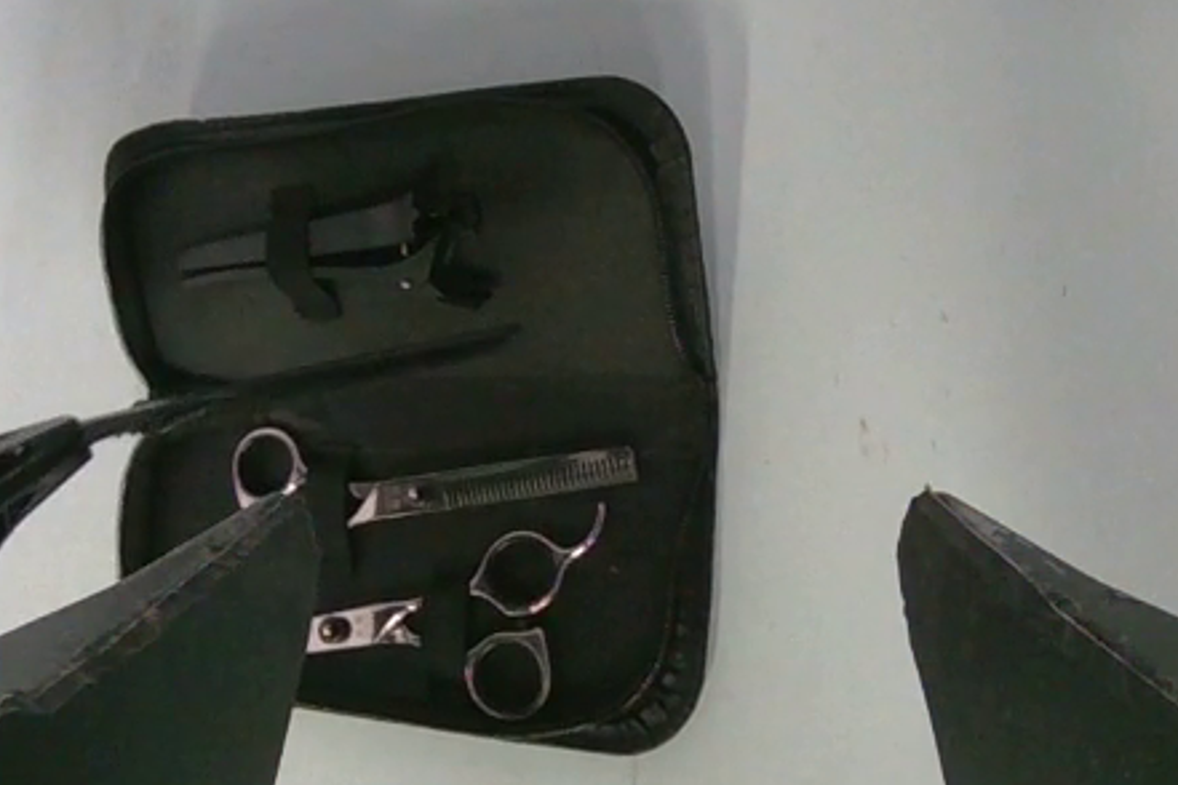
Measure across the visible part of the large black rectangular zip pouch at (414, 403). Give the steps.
Actual size ~ 18.6 cm
Edges: (398, 102), (433, 726)
Size in the image = sqrt((433 - 398)**2 + (726 - 102)**2) = 625 px
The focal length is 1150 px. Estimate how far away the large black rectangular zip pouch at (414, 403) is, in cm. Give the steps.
Distance = focal length * actual size / size in the image = 1150 * 18.6 / 625 = 34.2 cm
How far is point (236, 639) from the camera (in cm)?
11.7
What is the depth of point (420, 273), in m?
0.334
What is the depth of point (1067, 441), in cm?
29.2
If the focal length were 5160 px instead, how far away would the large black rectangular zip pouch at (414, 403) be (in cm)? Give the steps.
Distance = focal length * actual size / size in the image = 5160 * 18.6 / 625 = 153.6 cm
